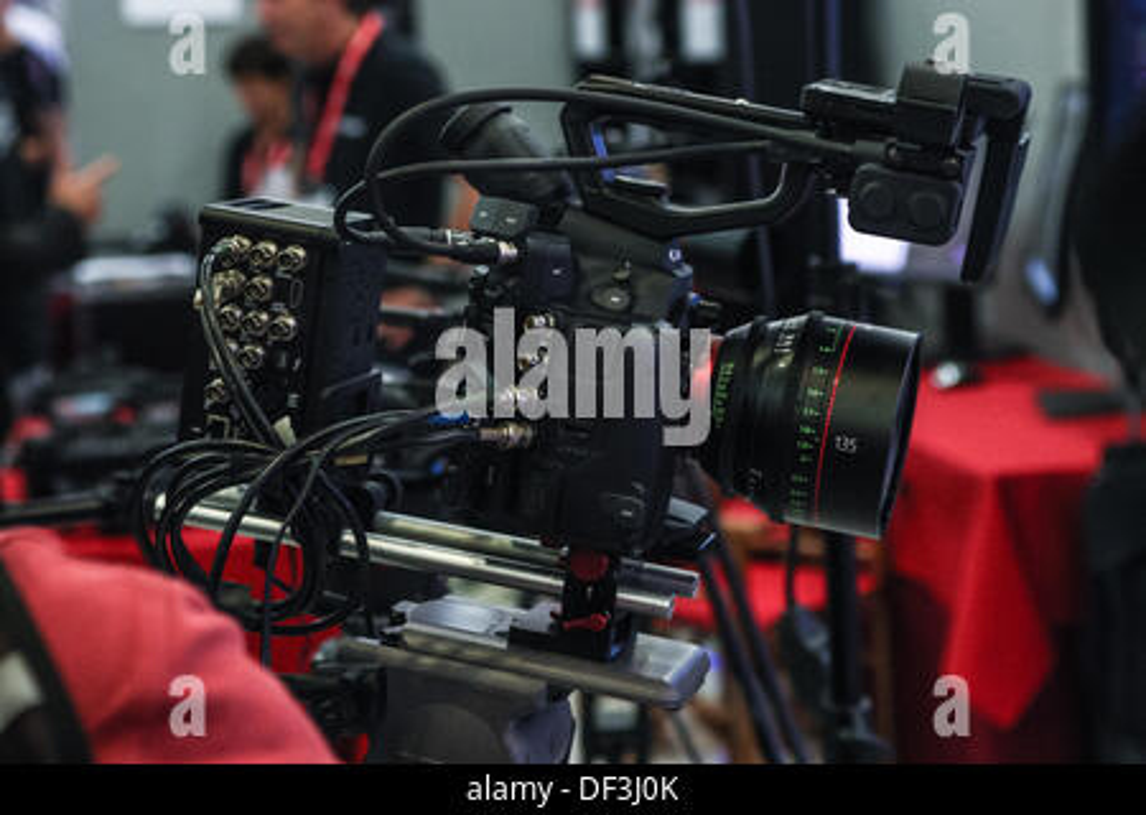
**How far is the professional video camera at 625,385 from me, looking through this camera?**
Approximately 1.179 m.

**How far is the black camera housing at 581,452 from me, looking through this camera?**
Approximately 1.185 m.

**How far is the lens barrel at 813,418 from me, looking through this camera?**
Approximately 1.199 m.

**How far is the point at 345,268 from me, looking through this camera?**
Approximately 1.201 m.

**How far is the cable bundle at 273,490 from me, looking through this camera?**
Approximately 1.188 m.

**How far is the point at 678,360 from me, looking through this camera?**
Approximately 1.185 m.

